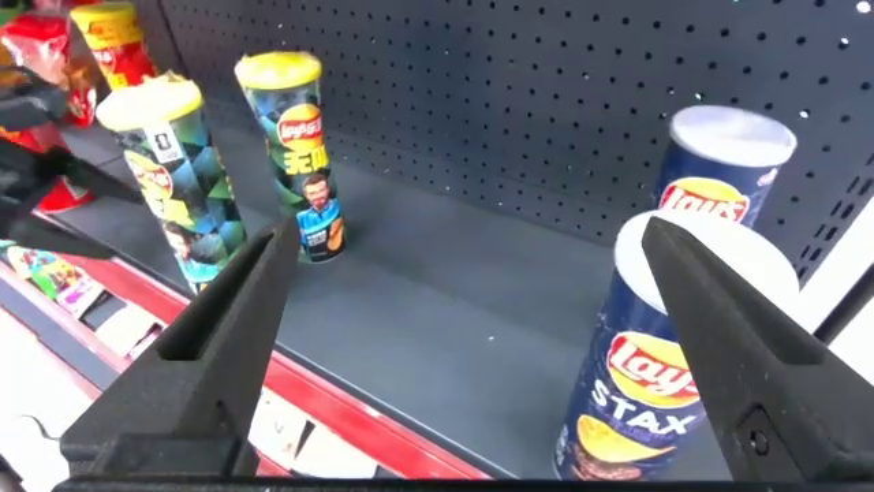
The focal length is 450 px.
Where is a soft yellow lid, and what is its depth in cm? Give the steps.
Pixel: (271, 70)
Edges: (235, 71), (320, 71)
Span in pixels = 320 - 235 = 85 px
Physical span ~ 6.8 cm
Distance = focal length * physical span / span in pixels = 450 * 6.8 / 85 = 36.0 cm
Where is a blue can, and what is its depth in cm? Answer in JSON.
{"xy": [732, 145], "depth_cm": 26.4}
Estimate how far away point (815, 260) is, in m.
0.40
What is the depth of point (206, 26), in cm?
65.2
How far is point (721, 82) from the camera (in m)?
0.36
